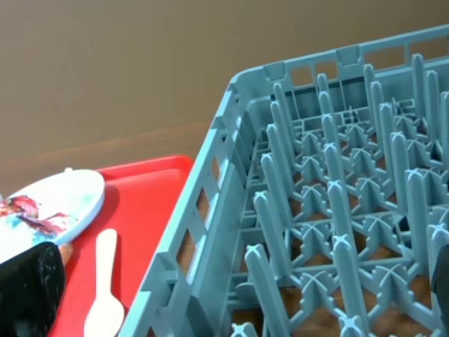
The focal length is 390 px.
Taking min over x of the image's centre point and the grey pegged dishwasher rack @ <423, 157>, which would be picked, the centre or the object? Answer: The centre
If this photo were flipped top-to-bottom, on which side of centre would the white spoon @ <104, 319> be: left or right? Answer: Left
